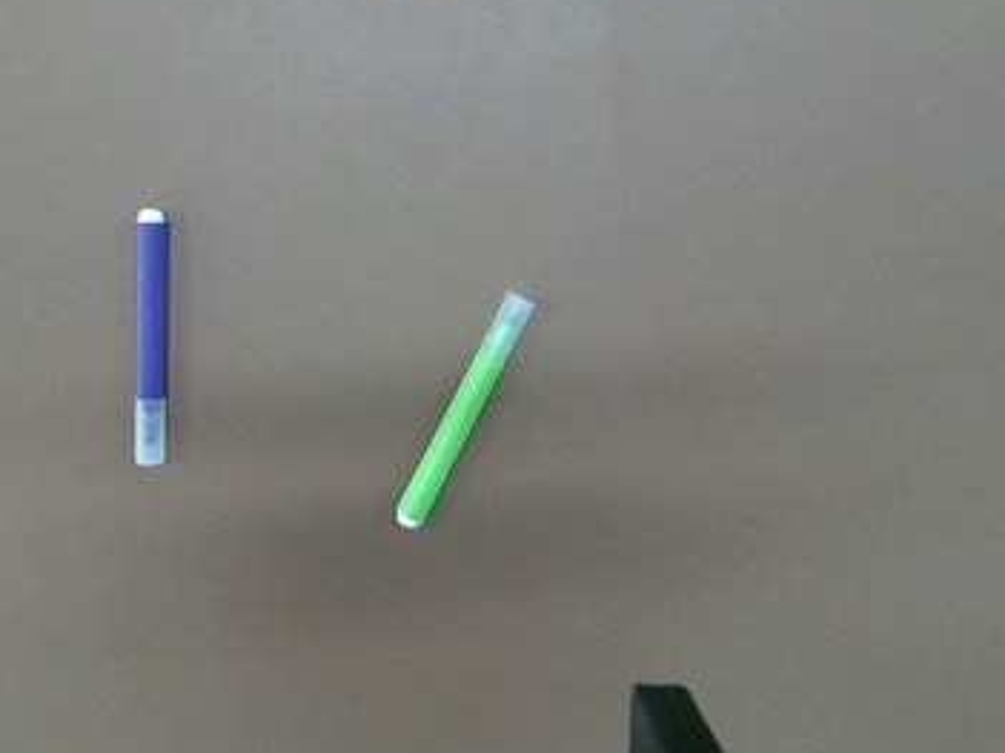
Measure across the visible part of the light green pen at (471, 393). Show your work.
Physical size ≈ 13.1 cm
Endpoints: (407, 524), (520, 296)
Size in the image = √((520 - 407)² + (524 - 296)²) = 254 px
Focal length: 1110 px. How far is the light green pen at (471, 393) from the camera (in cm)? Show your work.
Depth = focal length × physical size / size in the image = 1110 × 13.1 / 254 = 57.2 cm
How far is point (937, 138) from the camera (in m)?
0.533
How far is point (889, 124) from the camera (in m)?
0.534
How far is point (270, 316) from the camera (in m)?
0.571
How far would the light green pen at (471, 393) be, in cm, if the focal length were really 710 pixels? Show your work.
Depth = focal length × physical size / size in the image = 710 × 13.1 / 254 = 36.6 cm
